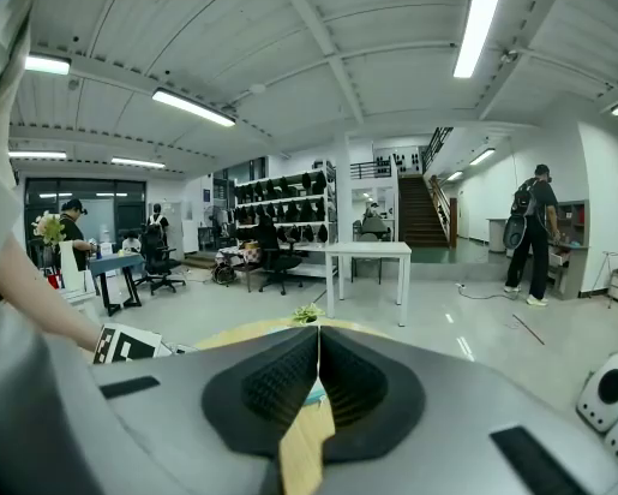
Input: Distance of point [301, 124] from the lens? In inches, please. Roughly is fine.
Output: 120
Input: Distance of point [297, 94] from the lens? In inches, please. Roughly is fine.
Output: 84
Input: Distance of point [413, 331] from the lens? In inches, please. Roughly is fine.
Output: 61
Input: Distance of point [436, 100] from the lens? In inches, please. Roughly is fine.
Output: 76
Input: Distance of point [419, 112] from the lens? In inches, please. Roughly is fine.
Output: 89
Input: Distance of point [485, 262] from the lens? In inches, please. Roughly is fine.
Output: 91
